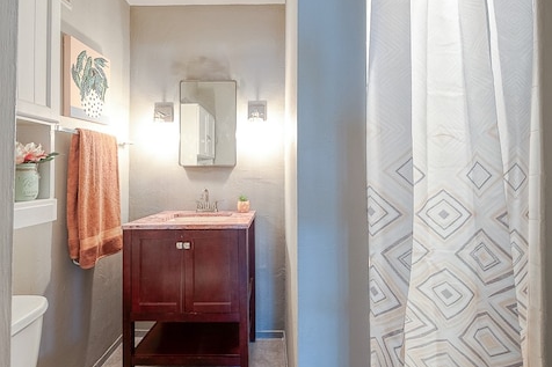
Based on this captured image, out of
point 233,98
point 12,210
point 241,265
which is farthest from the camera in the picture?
point 233,98

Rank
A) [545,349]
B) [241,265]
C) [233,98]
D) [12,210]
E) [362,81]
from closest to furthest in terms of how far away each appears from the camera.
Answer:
[12,210]
[545,349]
[362,81]
[241,265]
[233,98]

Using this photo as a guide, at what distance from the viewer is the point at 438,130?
1.10 metres

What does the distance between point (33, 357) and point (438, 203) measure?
5.04ft

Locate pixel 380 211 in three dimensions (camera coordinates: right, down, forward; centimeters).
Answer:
(32, 8, 105)

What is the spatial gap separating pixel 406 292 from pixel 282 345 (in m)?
1.64

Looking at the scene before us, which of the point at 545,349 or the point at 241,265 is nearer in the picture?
the point at 545,349

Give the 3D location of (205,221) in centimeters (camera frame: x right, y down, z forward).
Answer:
(-45, 24, 215)

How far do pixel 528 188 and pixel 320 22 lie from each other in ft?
2.73

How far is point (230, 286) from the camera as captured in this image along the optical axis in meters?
1.84

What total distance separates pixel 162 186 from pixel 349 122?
1.88 metres

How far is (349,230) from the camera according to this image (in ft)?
3.46

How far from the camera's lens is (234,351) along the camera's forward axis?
1900 millimetres

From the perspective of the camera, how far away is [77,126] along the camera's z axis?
6.19 feet

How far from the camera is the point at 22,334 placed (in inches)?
45.9

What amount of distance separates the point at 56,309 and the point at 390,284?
65.2 inches

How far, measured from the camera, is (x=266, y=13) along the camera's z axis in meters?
2.48

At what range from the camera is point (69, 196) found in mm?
1788

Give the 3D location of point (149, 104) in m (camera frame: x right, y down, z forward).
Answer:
(-0.97, -0.60, 2.51)

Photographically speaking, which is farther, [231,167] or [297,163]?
[231,167]

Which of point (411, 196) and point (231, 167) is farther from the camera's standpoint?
point (231, 167)

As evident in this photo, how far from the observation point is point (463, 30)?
1064mm

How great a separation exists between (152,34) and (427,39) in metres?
2.12
